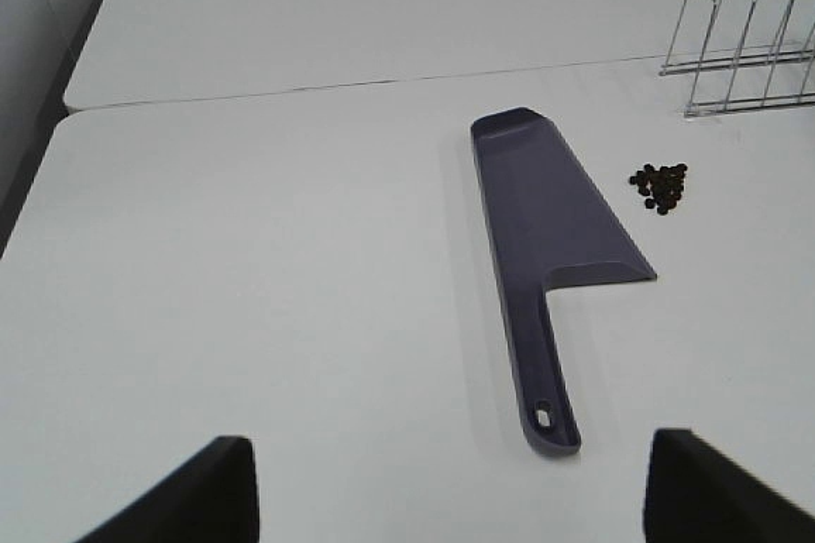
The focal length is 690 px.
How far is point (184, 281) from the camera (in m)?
0.507
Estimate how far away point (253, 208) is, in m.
0.559
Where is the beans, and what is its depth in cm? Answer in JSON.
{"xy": [660, 185], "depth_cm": 56.6}
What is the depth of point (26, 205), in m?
0.568
